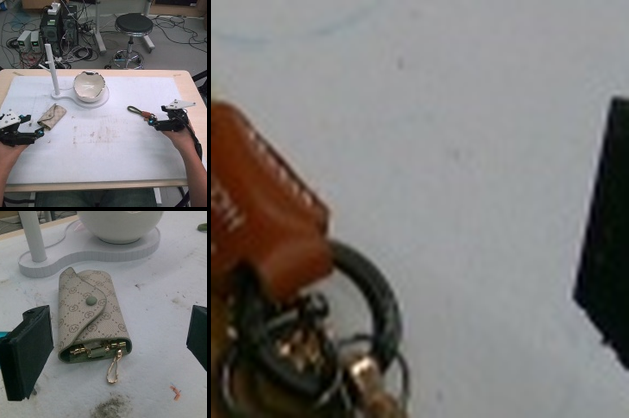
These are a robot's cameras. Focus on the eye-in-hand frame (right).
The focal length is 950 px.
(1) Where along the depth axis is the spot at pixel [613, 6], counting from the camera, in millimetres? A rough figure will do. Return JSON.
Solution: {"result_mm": 237}
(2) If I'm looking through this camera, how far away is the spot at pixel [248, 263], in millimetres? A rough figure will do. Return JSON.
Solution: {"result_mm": 152}
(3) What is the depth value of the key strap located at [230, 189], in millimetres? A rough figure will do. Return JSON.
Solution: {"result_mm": 156}
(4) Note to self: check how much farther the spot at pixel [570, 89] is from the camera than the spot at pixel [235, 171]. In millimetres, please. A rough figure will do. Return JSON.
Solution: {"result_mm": 59}
